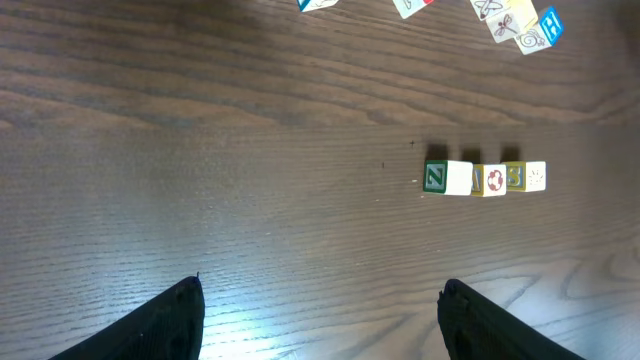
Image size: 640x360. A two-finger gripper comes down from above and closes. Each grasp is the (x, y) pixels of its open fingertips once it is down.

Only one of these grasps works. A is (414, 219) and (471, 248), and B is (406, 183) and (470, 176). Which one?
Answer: B

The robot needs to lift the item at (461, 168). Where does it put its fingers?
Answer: [[429, 148], [447, 208]]

